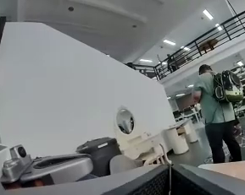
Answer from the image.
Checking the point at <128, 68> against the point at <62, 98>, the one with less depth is the point at <62, 98>.
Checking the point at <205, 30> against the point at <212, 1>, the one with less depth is the point at <212, 1>.
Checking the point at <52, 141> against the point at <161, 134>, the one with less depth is the point at <52, 141>.
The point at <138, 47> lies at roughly 7.06 metres from the camera.
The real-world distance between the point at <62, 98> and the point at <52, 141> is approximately 0.74 metres.
